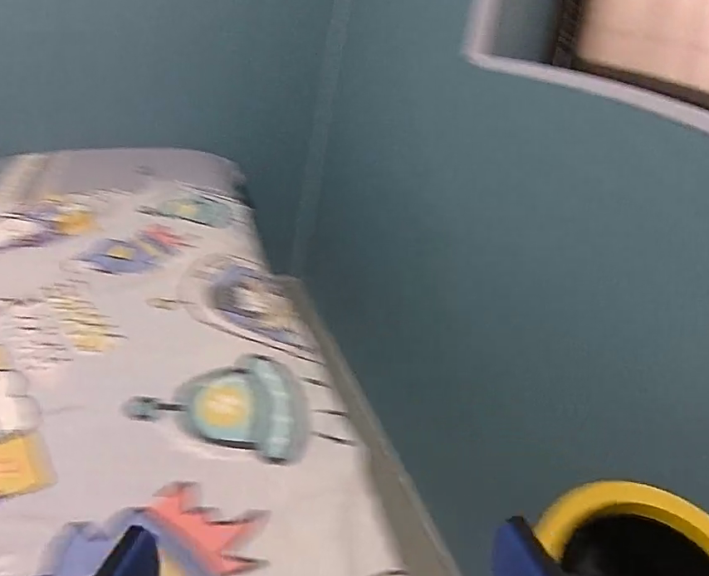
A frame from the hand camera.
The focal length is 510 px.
Q: Tell me how far into the scene pixel (502, 29) sits, measured from the camera.
A: About 86.9 cm
Q: What's the distance to pixel (59, 537) from the camera position?
A: About 30.0 cm
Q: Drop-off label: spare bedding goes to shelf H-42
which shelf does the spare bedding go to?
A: Spare bedding goes to shelf H-42.
Q: Can you see whether pixel (496, 326) or pixel (314, 257) is farther from the camera?
A: Pixel (314, 257)
Q: what depth is the bed at (8, 363) at
A: About 46.1 cm
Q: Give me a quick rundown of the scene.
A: A bed with a pale sheet printed with cartoon spaceships sits against blue-green walls. Part of a light-framed opening shows at the top right, and a round yellow rim with a dark middle is at the bottom right. The image is a bit blurry.
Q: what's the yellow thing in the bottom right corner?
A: Yellow ring-shaped rim, dark inside
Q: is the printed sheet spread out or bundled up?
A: It's spread out flat over the bed.
